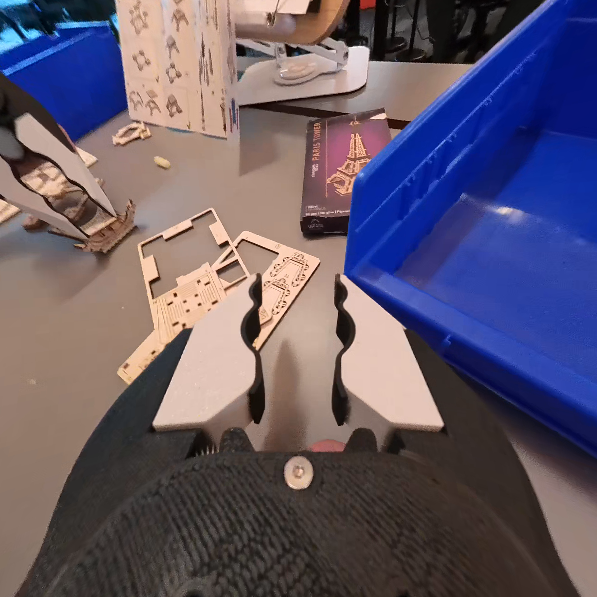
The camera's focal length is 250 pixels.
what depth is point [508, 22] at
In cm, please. 125.5 cm from the camera.
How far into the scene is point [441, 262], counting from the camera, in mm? 195 mm from the camera.
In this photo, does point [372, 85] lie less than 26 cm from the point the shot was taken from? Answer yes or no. no
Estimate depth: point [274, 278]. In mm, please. It's roughly 215 mm from the lens.
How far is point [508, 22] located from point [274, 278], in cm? About 202.3 cm apart.
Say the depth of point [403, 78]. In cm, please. The depth is 36.1 cm.
